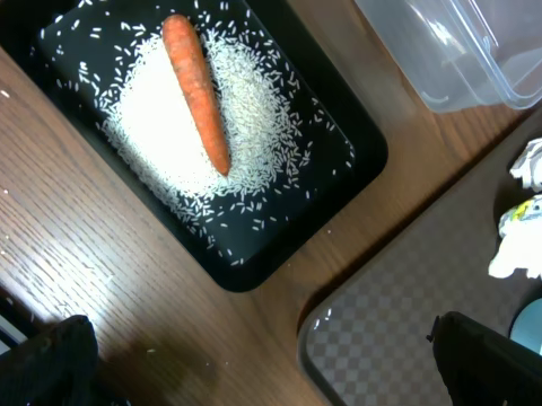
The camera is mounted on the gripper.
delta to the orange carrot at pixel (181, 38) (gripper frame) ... left 6 centimeters, then up 6 centimeters, then forward 24 centimeters
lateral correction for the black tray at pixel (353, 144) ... right
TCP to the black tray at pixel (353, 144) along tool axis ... 26 centimeters
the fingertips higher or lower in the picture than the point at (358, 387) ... higher
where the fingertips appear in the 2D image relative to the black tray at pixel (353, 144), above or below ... below
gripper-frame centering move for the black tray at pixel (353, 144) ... right 9 centimeters, then down 3 centimeters
